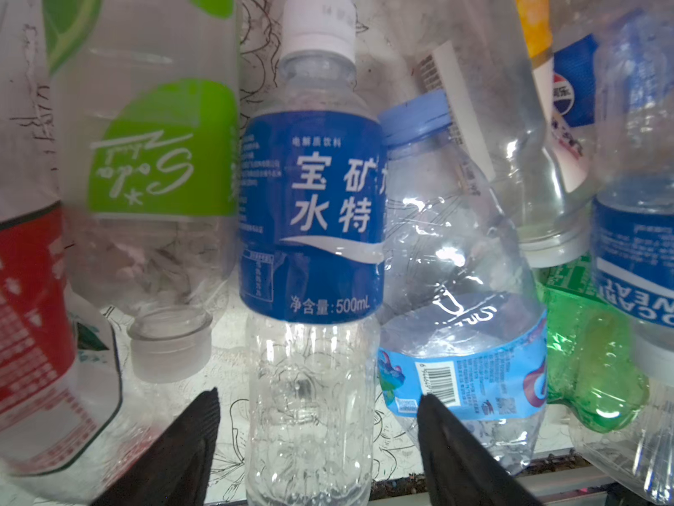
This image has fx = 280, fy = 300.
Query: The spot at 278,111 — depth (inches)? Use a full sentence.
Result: From the lens, the spot at 278,111 is about 4.0 inches away.
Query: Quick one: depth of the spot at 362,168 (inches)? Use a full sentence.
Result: From the viewpoint of this photo, the spot at 362,168 is 4.1 inches away.
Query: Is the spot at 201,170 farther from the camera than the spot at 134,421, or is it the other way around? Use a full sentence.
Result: Of the spot at 201,170 and the spot at 134,421, the camera is farther from the spot at 134,421.
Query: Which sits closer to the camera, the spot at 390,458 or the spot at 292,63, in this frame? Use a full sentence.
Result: Of the two, the spot at 390,458 and the spot at 292,63, the one nearest the camera is the spot at 292,63.
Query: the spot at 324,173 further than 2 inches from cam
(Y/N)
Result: Y
